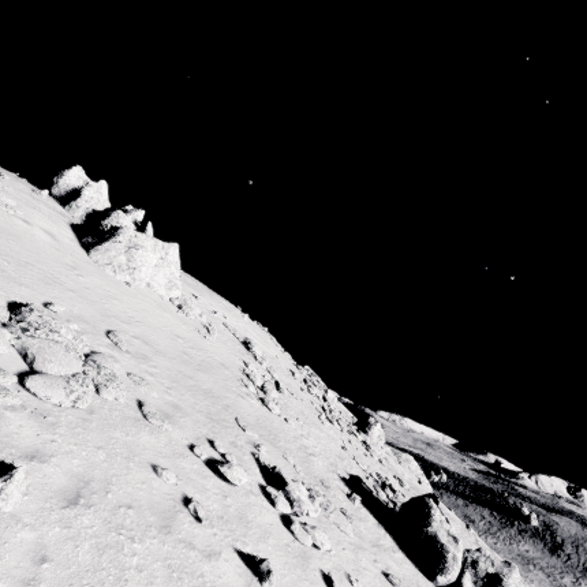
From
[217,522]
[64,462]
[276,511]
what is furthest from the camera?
[276,511]

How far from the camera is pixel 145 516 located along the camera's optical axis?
8.99 m

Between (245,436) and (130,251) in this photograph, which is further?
(130,251)

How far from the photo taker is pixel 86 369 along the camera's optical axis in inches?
467

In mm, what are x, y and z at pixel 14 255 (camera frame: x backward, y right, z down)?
(-14958, -9980, -1343)

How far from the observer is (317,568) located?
12329 millimetres

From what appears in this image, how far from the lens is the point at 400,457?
6147 centimetres

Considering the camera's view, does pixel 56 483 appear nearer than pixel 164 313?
Yes

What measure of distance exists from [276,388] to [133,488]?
17483 mm

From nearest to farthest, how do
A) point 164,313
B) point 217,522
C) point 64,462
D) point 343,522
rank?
point 64,462
point 217,522
point 343,522
point 164,313

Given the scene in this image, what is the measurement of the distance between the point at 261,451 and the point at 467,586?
994 cm

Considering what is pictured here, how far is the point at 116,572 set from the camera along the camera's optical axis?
24.2 feet

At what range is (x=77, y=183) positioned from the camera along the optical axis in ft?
84.6

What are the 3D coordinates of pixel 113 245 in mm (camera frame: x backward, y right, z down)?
(-21421, -9098, -2456)

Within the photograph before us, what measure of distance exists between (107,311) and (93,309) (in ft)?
2.55

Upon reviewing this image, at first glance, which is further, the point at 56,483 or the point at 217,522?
the point at 217,522

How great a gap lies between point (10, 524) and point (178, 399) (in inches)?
324

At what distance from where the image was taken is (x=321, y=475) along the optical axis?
761 inches

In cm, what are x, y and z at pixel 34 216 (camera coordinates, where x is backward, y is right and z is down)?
(-2020, -1251, -372)

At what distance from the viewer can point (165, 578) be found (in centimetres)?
807

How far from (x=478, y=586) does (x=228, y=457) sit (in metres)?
12.5

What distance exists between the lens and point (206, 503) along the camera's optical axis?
36.1ft

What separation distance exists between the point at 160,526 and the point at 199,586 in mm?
1363
